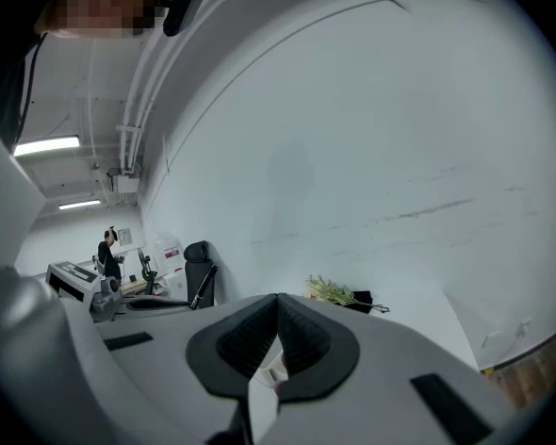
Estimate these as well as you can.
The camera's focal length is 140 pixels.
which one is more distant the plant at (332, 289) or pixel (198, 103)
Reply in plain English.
Comparing the plant at (332, 289) with pixel (198, 103), the object at greater depth is pixel (198, 103).
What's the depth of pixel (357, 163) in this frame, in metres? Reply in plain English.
From the viewpoint of this photo, pixel (357, 163) is 0.462 m away.
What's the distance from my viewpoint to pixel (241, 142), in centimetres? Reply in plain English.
In this image, the depth of pixel (241, 142) is roughly 75.6 cm.
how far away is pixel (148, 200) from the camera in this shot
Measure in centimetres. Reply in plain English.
The depth of pixel (148, 200) is 260.9 cm.
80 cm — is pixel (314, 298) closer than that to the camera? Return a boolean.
True
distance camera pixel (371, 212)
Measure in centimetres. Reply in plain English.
The range from the camera to pixel (371, 212) is 46.1 cm.
